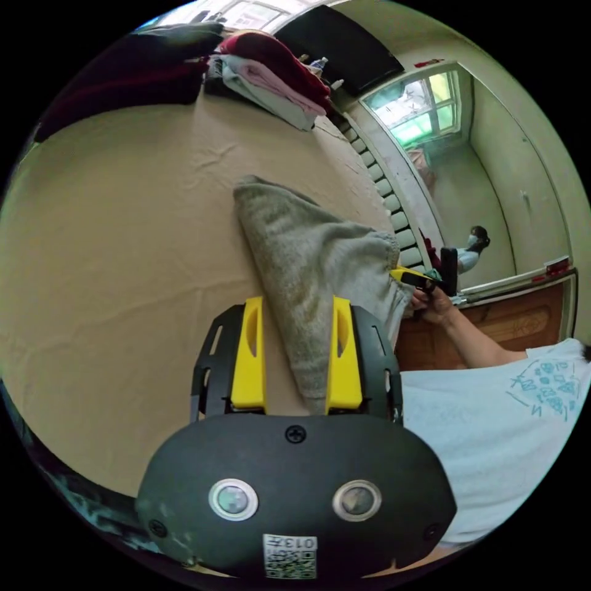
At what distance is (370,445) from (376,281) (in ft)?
1.191

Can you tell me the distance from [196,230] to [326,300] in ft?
0.677

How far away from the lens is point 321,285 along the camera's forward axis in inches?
10.03

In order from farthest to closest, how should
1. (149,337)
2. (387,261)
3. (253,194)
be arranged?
(387,261)
(253,194)
(149,337)

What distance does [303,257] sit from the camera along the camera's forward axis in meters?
0.234

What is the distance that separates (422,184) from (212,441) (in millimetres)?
1808

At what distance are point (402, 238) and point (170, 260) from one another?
162.6 cm

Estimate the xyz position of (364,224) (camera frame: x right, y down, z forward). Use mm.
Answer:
(245, -282, 573)

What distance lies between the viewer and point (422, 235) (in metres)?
1.207

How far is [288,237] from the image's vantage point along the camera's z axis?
23.0 cm

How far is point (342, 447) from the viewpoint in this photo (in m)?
0.042

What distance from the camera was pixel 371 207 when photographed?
2.279 feet

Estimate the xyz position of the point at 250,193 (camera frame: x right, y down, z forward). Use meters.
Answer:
(-0.065, -0.146, 0.204)

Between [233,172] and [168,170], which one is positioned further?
[233,172]

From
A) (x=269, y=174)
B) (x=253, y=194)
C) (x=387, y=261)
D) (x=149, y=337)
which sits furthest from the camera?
(x=387, y=261)

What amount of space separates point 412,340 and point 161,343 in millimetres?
1983

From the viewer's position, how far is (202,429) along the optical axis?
0.044 m

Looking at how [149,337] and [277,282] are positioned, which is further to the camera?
[277,282]

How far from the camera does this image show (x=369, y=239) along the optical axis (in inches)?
14.93

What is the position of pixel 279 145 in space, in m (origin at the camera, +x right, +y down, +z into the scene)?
(-0.049, -0.410, 0.346)

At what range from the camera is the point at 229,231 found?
224 millimetres

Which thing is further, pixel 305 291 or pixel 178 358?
pixel 305 291
